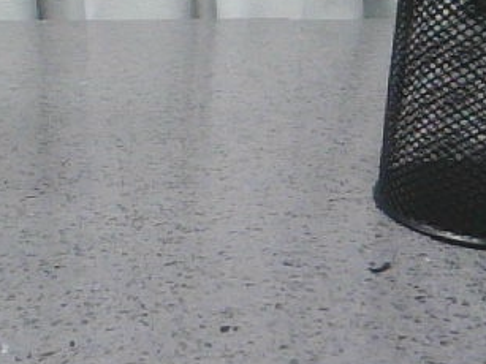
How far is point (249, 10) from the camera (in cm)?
67.2
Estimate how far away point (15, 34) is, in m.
0.677
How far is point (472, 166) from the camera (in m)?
0.278
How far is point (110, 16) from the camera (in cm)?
67.4
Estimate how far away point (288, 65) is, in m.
0.680
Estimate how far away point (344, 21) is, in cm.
67.0
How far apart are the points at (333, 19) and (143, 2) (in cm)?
16.4
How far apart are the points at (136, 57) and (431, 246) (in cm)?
44.4
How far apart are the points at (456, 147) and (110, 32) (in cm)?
44.9
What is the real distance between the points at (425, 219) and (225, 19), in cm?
42.7
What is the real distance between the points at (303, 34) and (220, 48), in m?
0.074
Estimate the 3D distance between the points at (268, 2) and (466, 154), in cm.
42.2
